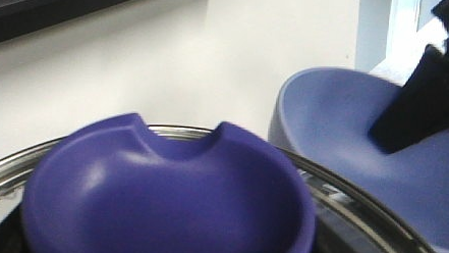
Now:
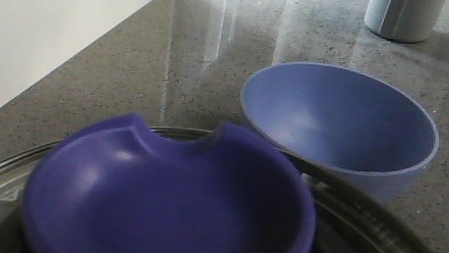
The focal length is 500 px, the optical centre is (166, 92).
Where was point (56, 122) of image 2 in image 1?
hidden
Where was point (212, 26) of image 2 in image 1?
hidden
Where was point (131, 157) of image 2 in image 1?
moved
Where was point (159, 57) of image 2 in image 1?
hidden
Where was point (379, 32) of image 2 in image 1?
out of view
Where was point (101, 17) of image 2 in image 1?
hidden
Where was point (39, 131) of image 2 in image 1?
hidden
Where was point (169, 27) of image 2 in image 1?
hidden
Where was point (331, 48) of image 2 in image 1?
out of view
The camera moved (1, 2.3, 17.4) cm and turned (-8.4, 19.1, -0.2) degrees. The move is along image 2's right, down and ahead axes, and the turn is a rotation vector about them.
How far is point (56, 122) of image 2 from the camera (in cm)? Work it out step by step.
Same point in image 1: hidden, so can't triangulate
Estimated depth ≈ 44.6 cm
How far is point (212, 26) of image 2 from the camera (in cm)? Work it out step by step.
Same point in image 1: hidden, so can't triangulate
Estimated depth ≈ 64.9 cm
